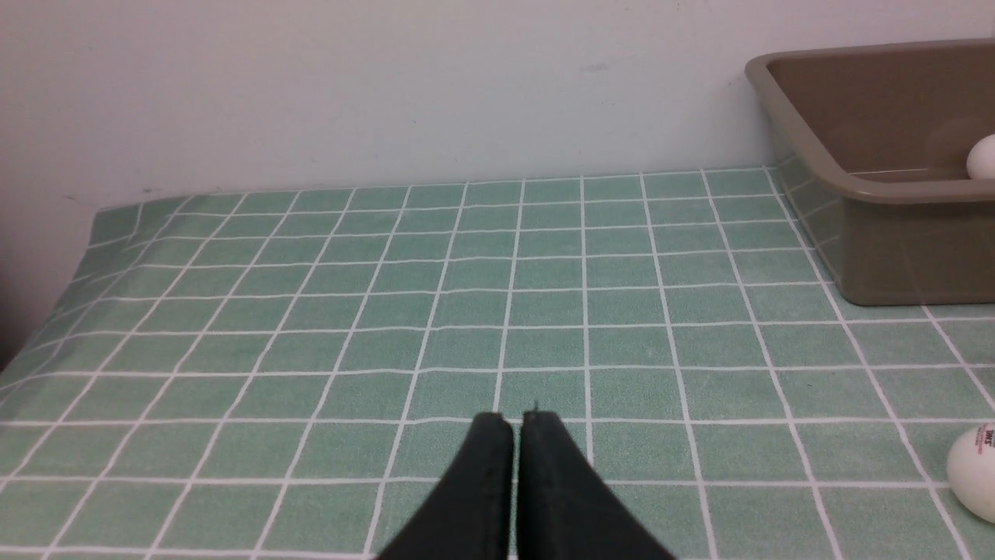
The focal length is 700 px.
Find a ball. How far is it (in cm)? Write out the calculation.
Position in the image: (972, 449)
Edges: (970, 430), (970, 510)
Size in pixels = 510 − 430 = 80 px
Actual size ≈ 3.1 cm
Depth = focal length × actual size / size in pixels = 700 × 3.1 / 80 = 27.1 cm
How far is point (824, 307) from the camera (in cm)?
40.9
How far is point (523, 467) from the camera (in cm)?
10.1
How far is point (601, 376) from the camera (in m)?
0.376
